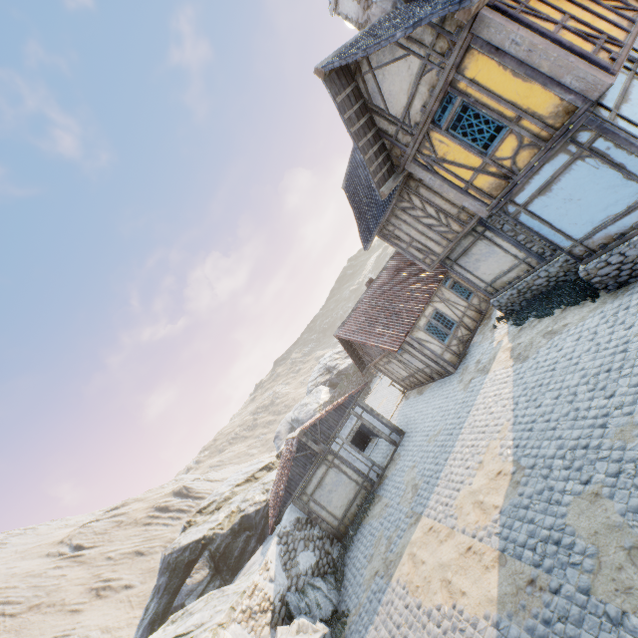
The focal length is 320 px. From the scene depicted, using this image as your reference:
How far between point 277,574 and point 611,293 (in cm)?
1459

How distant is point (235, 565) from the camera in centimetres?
2233

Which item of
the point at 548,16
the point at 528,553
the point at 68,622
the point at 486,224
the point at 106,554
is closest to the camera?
the point at 528,553

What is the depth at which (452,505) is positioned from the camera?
367 inches

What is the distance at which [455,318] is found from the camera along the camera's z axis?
16812 millimetres

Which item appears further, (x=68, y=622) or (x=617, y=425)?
(x=68, y=622)

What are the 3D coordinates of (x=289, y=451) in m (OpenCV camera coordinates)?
(-1.64, 7.38, 17.83)

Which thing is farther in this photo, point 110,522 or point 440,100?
point 110,522

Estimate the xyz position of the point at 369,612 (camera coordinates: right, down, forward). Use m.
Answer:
(1.51, 8.83, 9.59)

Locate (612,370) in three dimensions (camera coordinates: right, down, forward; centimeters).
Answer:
(668, 117, 726)

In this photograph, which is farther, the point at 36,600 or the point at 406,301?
the point at 36,600

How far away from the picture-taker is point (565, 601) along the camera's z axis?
5152mm

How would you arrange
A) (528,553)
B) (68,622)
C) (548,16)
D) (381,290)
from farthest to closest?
1. (68,622)
2. (381,290)
3. (548,16)
4. (528,553)

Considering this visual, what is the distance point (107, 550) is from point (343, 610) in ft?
167

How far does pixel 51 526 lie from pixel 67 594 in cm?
3340

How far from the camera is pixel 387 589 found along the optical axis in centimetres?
952

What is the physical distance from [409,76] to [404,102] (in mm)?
626

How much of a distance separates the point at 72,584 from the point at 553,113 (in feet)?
202

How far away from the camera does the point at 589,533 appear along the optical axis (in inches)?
216

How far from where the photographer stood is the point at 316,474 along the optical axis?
1524 cm

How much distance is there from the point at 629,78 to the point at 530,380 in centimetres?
791

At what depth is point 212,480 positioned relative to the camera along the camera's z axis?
5381 centimetres

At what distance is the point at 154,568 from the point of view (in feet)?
126
